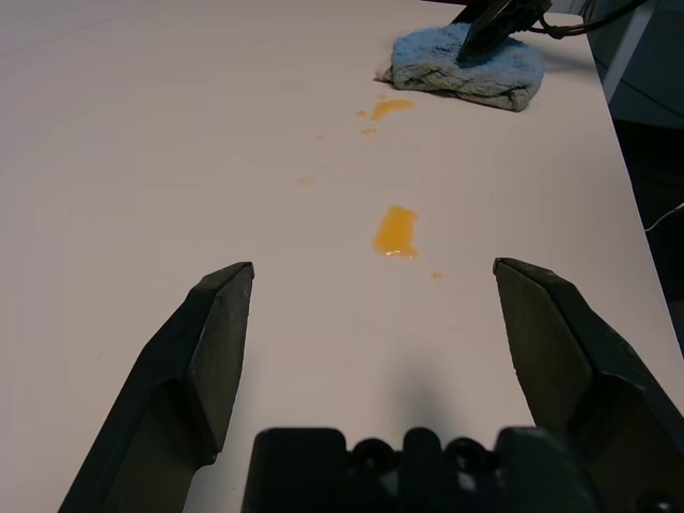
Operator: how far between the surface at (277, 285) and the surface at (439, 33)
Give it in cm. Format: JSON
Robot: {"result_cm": 35.1}
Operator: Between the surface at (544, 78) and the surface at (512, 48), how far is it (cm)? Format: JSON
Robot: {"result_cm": 7.3}
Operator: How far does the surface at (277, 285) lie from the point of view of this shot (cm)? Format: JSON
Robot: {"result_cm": 20.9}
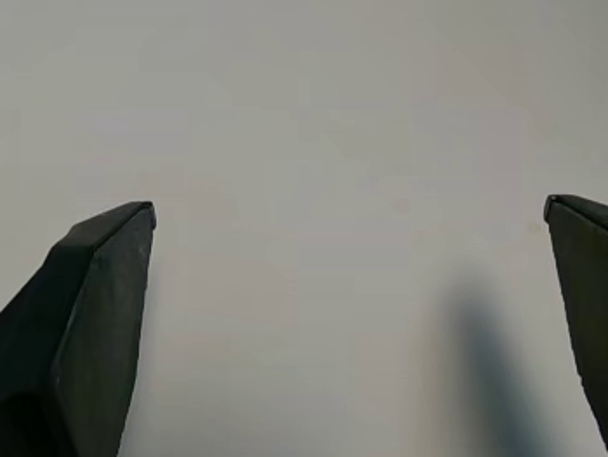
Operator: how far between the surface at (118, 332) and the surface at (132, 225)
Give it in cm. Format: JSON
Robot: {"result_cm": 1.8}
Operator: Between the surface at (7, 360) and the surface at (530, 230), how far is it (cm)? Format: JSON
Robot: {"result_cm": 13.6}
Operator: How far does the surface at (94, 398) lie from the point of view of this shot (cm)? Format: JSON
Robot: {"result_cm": 8.6}
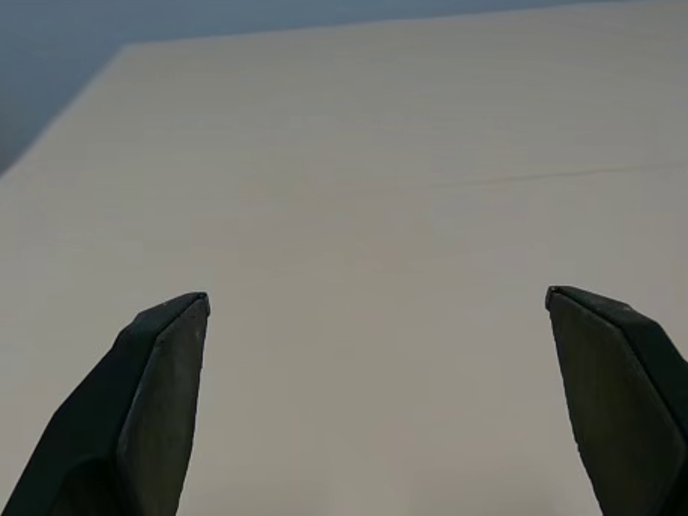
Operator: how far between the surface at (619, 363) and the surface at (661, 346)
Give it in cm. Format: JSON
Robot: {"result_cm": 0.7}
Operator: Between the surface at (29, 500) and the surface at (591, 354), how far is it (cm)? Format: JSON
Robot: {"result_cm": 9.4}
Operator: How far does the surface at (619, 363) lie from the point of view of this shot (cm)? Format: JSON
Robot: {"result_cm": 9.9}
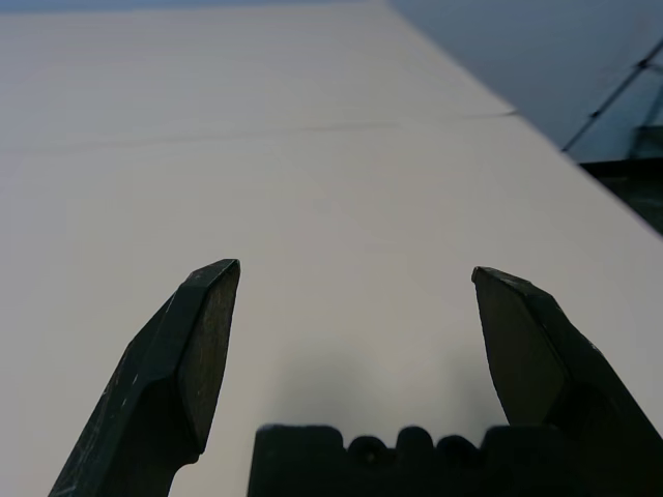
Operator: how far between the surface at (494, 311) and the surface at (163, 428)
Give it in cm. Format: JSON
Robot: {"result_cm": 8.6}
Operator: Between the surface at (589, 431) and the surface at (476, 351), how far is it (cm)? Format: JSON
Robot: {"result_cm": 10.5}
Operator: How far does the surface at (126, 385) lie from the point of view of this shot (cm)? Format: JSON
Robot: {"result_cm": 7.0}
